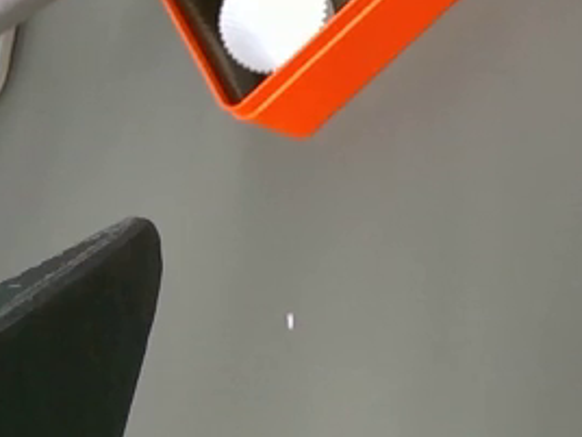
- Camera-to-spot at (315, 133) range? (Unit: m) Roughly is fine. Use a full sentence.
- The spot at (315, 133) has a depth from the camera of 0.49 meters.
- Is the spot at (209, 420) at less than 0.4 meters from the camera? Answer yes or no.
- no
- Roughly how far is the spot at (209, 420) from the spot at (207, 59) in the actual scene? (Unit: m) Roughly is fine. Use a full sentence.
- The segment joining the spot at (209, 420) and the spot at (207, 59) has a length of 0.20 meters.
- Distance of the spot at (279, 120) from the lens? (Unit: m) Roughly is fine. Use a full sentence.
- The spot at (279, 120) appears at a camera distance of 0.47 meters.
